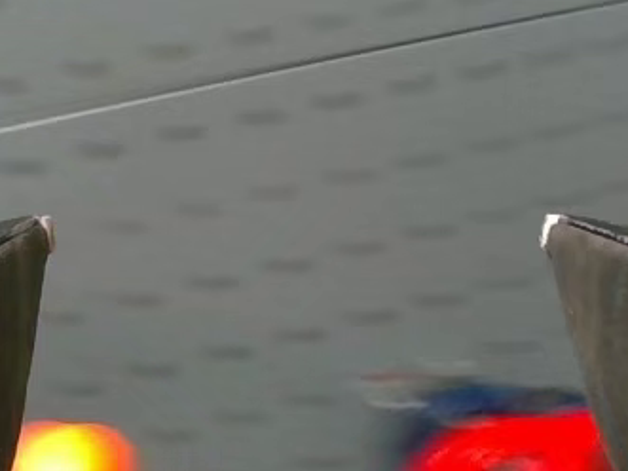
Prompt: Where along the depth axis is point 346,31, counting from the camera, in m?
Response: 0.228 metres.

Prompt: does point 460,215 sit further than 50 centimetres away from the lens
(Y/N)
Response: N.

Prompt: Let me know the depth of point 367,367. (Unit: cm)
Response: 26.3 centimetres.

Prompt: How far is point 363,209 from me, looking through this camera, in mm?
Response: 247 millimetres.

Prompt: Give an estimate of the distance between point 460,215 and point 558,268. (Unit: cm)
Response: 14.5 centimetres.

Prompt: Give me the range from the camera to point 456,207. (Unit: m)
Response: 0.253 metres.

